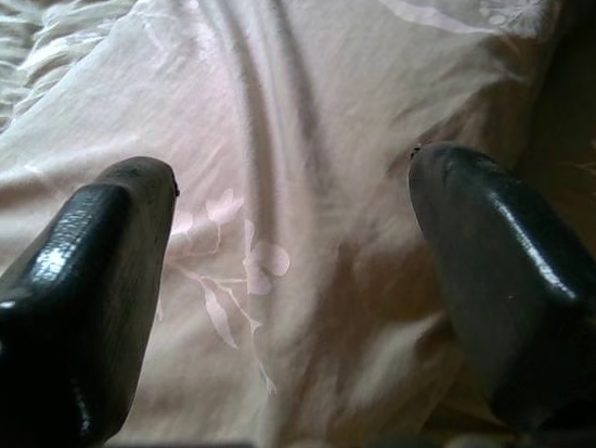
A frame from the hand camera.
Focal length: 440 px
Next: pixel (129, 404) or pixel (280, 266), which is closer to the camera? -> Pixel (129, 404).
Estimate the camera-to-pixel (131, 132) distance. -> 11.4 inches.
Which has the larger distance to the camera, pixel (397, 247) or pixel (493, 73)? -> Pixel (493, 73).
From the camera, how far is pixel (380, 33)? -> 11.1 inches.
